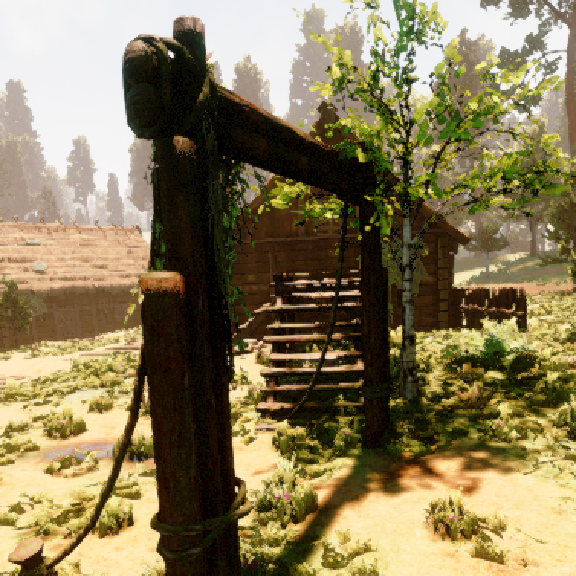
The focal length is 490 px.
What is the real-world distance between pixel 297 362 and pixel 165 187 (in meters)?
7.83

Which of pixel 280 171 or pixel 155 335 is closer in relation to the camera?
pixel 155 335

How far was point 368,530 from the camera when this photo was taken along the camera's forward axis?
4.04 m

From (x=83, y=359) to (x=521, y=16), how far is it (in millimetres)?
44847

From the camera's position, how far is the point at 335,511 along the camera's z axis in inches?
176

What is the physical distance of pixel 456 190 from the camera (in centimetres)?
666

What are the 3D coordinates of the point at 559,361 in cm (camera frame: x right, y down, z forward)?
(444, 124, 805)

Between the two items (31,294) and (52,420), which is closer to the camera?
(52,420)

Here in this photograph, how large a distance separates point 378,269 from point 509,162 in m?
2.86

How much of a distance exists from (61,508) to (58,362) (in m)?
10.5

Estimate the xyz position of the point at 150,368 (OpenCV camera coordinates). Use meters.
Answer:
(-0.74, 0.44, 2.57)

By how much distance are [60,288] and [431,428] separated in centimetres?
2940

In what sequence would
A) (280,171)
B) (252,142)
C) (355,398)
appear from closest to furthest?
(252,142) < (280,171) < (355,398)

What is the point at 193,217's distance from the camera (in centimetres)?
278

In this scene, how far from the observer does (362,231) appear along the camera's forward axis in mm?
5901

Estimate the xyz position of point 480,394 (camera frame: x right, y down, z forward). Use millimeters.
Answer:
(2669, 1513, 6741)

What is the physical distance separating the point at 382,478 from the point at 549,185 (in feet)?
16.4

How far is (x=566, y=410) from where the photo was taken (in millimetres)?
6334

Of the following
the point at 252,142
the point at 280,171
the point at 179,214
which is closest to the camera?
the point at 179,214

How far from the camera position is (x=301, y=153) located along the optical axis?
4.54 m

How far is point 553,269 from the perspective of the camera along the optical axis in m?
39.6

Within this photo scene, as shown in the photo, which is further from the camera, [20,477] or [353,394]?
[353,394]

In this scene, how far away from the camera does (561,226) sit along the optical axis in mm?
27072
